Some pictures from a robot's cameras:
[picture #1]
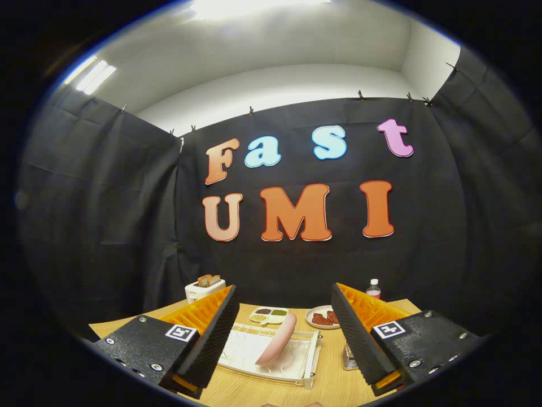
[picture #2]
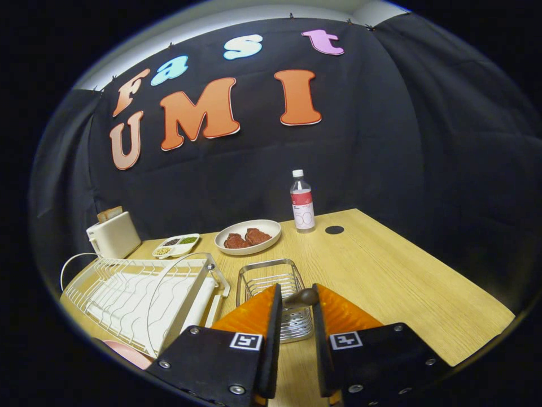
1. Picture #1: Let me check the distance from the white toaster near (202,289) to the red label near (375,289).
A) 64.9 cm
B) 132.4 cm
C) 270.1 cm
A)
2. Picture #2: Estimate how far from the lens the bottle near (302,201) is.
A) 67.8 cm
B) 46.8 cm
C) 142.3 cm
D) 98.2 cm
B)
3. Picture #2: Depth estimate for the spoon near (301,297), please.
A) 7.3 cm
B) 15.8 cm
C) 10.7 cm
C)
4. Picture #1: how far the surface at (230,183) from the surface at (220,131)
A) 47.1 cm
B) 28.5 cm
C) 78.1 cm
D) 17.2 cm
A)
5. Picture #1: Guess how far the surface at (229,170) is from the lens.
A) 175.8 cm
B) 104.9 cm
B)
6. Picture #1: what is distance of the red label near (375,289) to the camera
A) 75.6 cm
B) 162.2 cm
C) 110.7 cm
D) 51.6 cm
D)
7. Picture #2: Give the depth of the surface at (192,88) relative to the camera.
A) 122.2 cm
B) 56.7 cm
B)
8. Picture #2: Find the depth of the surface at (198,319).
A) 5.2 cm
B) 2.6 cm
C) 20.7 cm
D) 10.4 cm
C)
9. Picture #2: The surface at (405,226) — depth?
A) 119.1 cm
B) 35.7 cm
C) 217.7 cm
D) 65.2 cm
D)
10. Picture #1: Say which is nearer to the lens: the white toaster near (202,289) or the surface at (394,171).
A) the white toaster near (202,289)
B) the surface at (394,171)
A)
